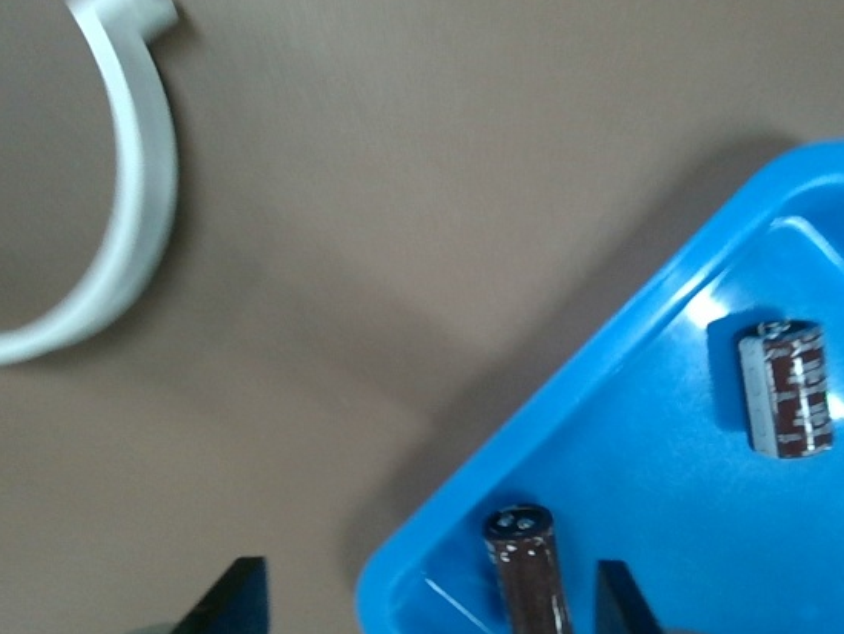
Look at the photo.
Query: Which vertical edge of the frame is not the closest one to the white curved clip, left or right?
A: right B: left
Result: A: right
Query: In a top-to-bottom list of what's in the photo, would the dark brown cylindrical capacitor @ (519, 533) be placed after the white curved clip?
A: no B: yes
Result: B: yes
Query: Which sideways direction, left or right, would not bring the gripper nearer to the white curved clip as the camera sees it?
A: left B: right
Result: B: right
